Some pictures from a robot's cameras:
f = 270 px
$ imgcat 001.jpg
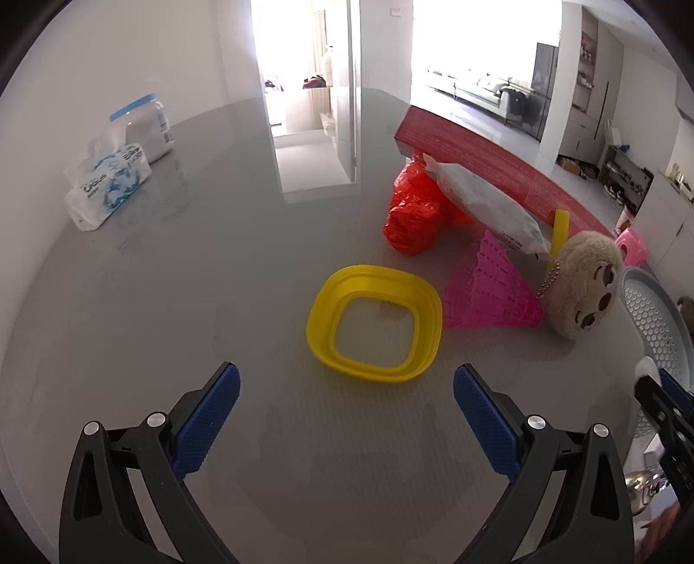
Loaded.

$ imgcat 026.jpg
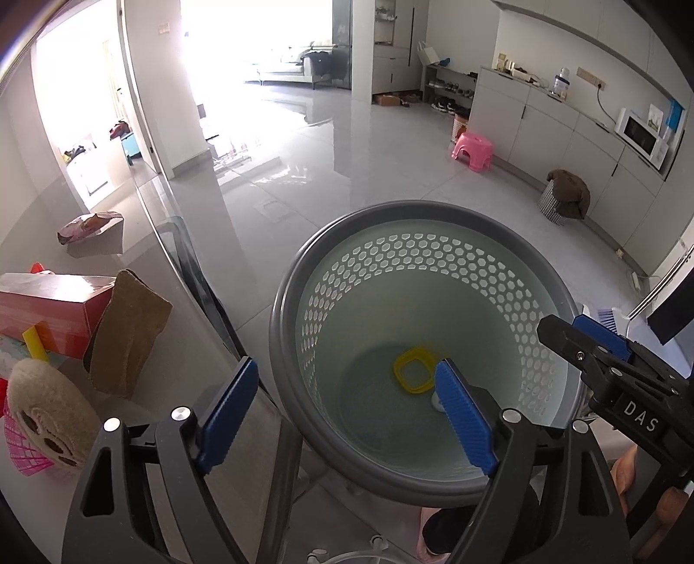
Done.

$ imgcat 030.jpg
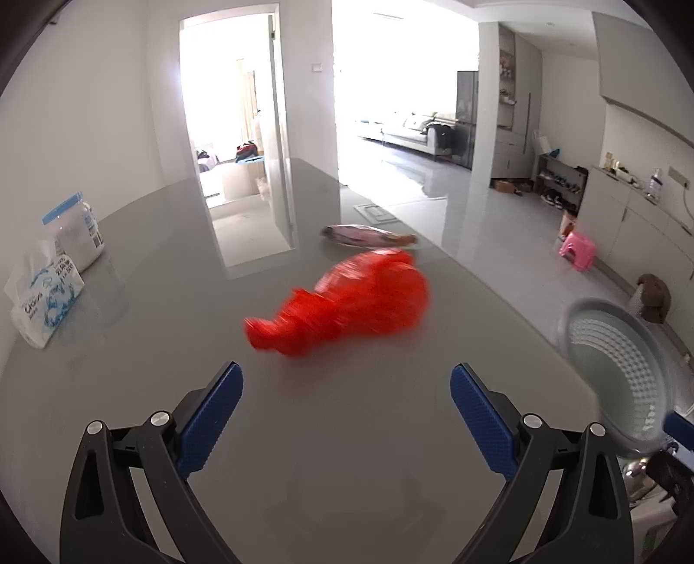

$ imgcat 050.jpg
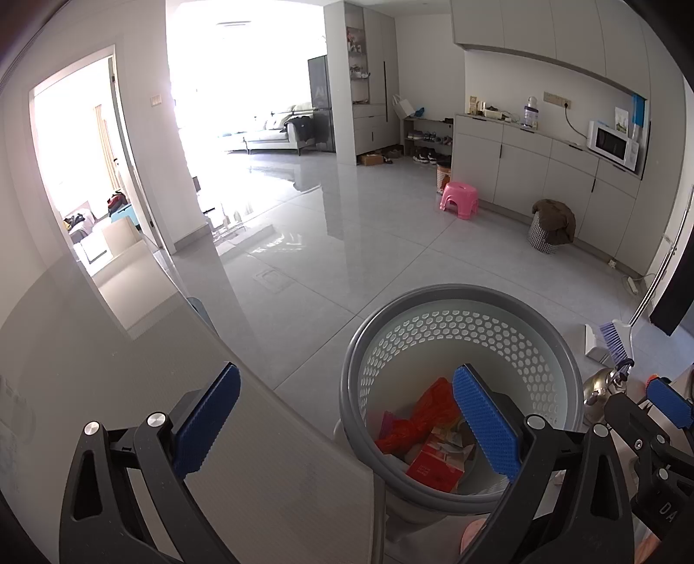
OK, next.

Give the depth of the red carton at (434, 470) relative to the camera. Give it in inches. 8.4
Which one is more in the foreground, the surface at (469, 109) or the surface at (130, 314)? surface at (130, 314)
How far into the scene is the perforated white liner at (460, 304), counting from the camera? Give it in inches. 12.8
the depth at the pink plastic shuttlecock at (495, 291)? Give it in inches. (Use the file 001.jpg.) 5.2
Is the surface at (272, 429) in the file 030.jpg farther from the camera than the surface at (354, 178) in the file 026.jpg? No
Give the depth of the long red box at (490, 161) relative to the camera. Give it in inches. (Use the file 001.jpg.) 6.3
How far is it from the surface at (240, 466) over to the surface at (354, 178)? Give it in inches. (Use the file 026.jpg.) 68.1
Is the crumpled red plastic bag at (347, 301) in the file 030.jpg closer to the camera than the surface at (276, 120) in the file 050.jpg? Yes
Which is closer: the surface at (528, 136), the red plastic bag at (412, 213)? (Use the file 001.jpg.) red plastic bag at (412, 213)
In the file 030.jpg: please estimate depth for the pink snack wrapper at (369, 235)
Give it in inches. 13.0
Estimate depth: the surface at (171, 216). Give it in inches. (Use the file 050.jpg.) 71.4
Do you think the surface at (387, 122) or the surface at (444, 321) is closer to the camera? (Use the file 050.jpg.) surface at (444, 321)
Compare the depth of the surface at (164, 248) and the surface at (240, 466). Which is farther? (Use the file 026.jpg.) surface at (164, 248)
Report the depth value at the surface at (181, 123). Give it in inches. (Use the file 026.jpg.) 59.4
